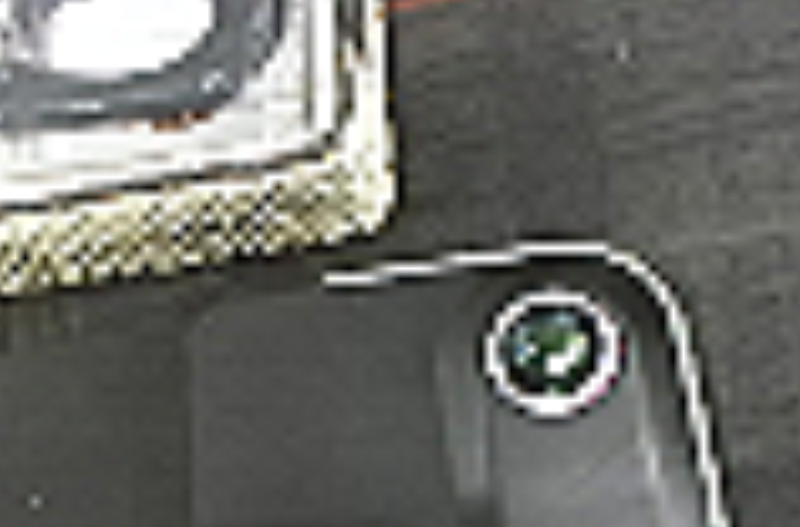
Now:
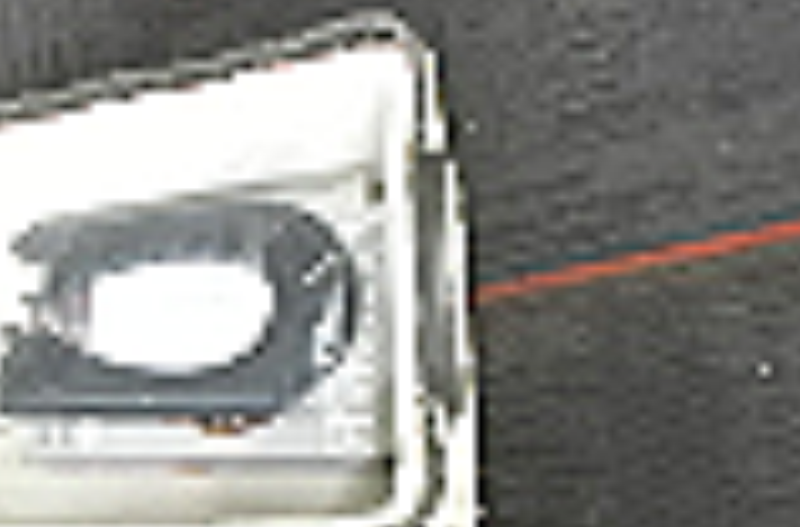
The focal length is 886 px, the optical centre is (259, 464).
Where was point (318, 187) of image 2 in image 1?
out of view
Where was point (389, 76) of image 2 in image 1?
out of view
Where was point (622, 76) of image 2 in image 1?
out of view
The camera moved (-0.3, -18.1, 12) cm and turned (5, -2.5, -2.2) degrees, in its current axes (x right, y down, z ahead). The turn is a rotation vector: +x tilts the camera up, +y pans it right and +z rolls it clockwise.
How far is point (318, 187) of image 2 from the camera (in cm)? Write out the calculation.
In image 1: out of view, so can't triangulate
Depth by eye ~ 58.2 cm
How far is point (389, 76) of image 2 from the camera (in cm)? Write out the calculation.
In image 1: out of view, so can't triangulate
Depth by eye ~ 48.6 cm
